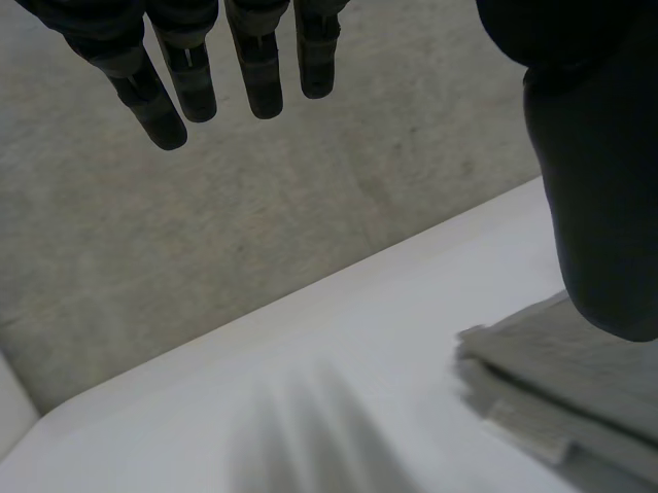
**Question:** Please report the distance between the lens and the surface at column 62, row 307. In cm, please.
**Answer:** 57.7

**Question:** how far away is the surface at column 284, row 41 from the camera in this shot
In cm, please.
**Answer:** 62.3

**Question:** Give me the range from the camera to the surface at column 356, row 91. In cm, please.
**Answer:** 65.9

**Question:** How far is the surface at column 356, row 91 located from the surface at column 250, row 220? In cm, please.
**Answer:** 27.2

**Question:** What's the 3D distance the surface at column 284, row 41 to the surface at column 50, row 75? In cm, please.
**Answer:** 33.0

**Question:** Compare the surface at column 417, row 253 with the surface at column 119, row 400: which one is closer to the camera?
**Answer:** surface at column 119, row 400

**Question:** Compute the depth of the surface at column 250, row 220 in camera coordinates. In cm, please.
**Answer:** 63.4

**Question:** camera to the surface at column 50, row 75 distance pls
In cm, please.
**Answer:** 54.9

